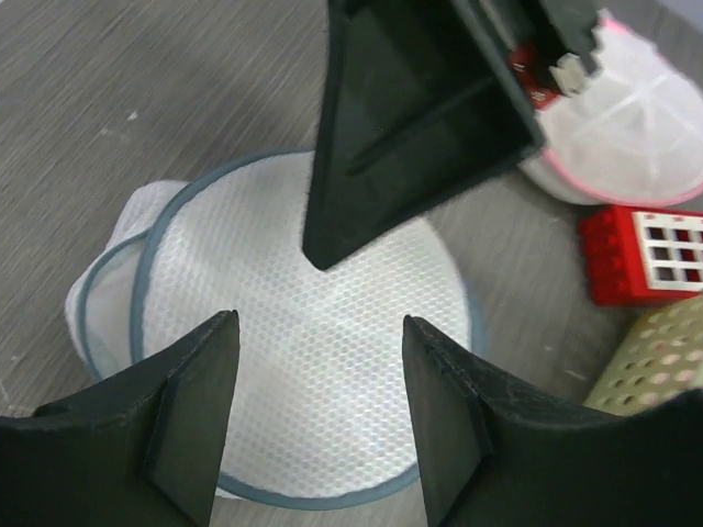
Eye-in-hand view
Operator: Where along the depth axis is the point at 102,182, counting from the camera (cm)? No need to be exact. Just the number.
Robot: 27
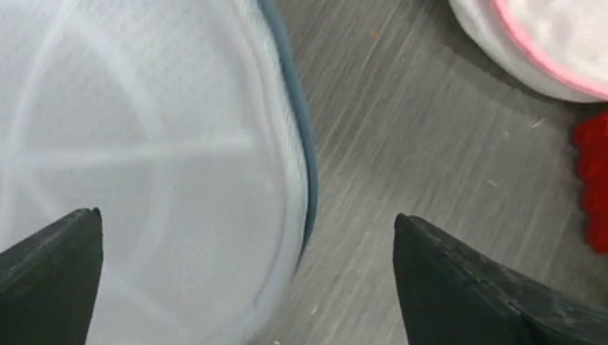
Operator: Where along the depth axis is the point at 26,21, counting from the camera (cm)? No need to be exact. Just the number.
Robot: 14
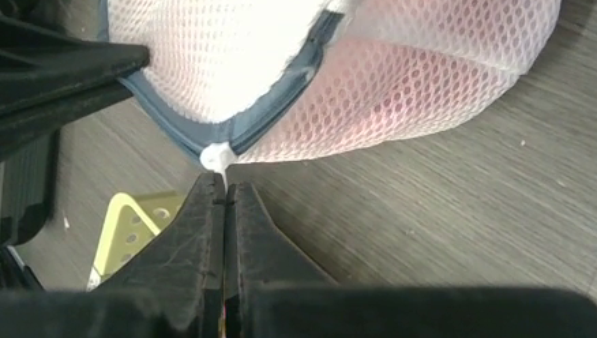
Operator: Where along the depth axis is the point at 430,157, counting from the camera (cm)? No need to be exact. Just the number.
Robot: 29
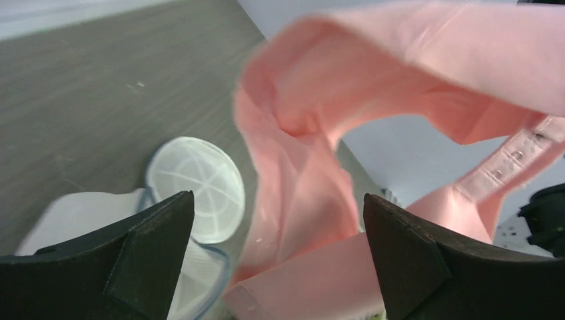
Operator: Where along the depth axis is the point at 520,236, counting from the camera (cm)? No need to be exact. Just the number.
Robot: 43
